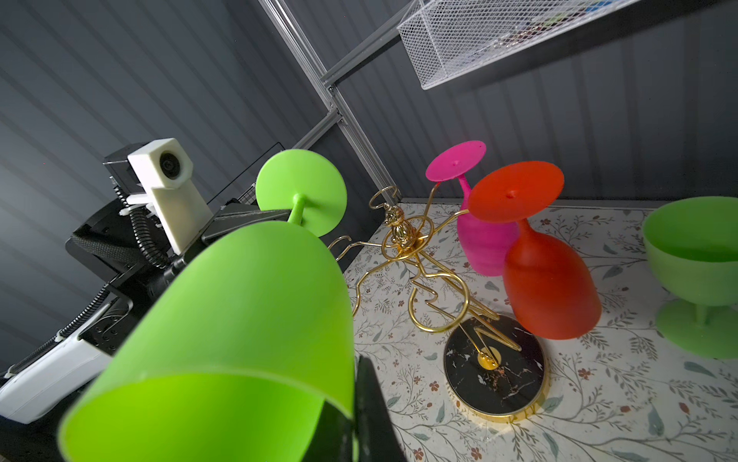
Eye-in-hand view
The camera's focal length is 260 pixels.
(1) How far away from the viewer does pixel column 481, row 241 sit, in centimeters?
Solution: Somewhere near 36.1 cm.
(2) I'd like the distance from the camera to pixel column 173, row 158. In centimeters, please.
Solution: Maybe 20.8 cm.
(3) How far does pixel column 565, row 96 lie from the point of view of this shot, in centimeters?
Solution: The depth is 45.2 cm.
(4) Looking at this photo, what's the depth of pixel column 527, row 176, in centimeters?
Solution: The depth is 23.3 cm.
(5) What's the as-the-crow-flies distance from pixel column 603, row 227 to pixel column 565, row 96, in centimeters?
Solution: 23.2 cm or so.
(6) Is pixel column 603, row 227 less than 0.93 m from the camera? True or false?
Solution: True
